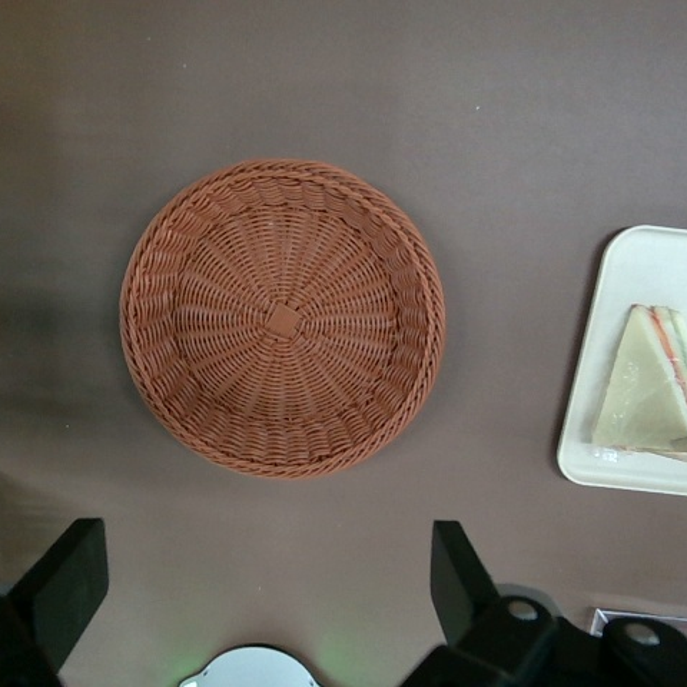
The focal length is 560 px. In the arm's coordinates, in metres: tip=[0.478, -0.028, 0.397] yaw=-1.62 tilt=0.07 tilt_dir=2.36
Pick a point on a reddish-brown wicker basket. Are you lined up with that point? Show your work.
Reddish-brown wicker basket: at (282, 315)
Spot straight below the gripper: (318, 319)
Gap right in the image: about -0.034 m
Gap up in the image: about 0.004 m
Image right, in the arm's axes = (cos(yaw), sin(yaw)) = (cos(-1.62), sin(-1.62)) = (-0.049, -0.999)
Image up, in the arm's axes = (-sin(yaw), cos(yaw)) = (0.999, -0.049)
Move = gap right * image right + gap up * image up = -0.034 * (-0.049, -0.999) + 0.004 * (0.999, -0.049) = (0.006, 0.034) m
Goal = tip + move = (0.478, -0.028) + (0.006, 0.034) = (0.484, 0.006) m
Length of the move = sqrt(0.006^2 + 0.034^2) = 0.035 m
Lined up (within 0.02 m)? 0.035 >= 0.02, so no
